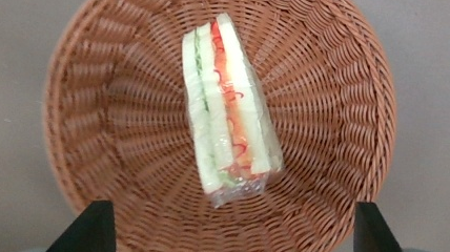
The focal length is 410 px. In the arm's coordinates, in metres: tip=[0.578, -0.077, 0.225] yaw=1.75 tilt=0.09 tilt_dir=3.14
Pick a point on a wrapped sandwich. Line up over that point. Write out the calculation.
Wrapped sandwich: pixel (226, 111)
Going straight down, the gripper lands at: (246, 141)
Gap right in the image ≈ -0.014 m
Gap up in the image ≈ 0.019 m
Image right, in the arm's axes = (cos(yaw), sin(yaw)) = (cos(1.75), sin(1.75)) = (-0.178, 0.984)
Image up, in the arm's axes = (-sin(yaw), cos(yaw)) = (-0.984, -0.178)
Move = gap right × image right + gap up × image up = -0.014 × (-0.178, 0.984) + 0.019 × (-0.984, -0.178) = (-0.016, -0.017) m
New position = tip + move = (0.578, -0.077) + (-0.016, -0.017) = (0.562, -0.094) m
Length of the move = √((-0.016)² + (-0.017)²) = 0.023 m
Lined up before moving (within 0.02 m)? 0.023 ≥ 0.02, so no
